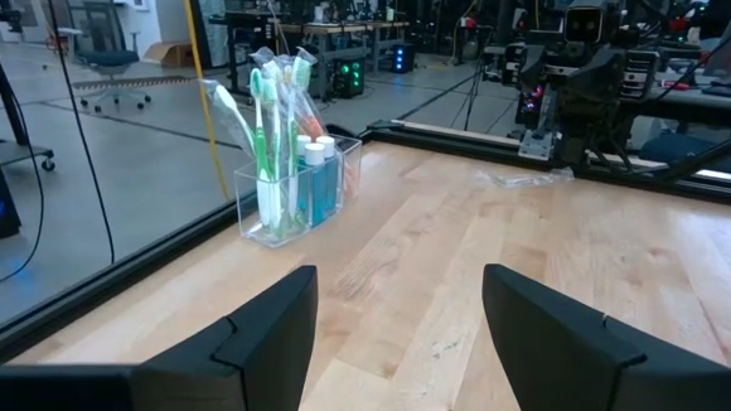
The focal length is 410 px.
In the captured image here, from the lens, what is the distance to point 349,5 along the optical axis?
4.704m

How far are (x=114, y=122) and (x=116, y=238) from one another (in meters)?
2.290

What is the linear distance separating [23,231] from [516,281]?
8.404 feet

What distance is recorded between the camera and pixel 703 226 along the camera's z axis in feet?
1.779

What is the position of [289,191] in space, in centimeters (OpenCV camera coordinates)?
(-8.4, -1.6, 45.0)

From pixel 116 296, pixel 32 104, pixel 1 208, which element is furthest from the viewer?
pixel 32 104

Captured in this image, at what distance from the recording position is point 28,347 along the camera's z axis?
300 millimetres

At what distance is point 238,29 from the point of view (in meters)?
4.883

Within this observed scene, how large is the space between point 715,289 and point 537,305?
473mm

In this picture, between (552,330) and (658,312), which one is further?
(658,312)

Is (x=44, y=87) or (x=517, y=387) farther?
(x=44, y=87)

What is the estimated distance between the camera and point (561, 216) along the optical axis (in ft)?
1.803

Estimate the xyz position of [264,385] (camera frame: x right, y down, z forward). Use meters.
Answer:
(-0.017, 0.030, 0.067)

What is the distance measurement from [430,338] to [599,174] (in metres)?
0.496

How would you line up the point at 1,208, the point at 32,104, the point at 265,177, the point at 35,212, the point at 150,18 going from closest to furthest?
the point at 265,177
the point at 1,208
the point at 35,212
the point at 32,104
the point at 150,18

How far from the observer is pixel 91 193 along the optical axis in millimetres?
2387

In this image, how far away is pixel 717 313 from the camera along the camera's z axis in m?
0.381

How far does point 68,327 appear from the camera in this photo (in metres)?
0.324

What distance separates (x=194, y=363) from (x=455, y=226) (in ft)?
1.552

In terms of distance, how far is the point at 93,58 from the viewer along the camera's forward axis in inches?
164.14

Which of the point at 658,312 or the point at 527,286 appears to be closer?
the point at 527,286

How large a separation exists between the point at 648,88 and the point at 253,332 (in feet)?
1.809

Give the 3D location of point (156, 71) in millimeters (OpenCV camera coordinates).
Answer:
(-2742, -1764, 5297)
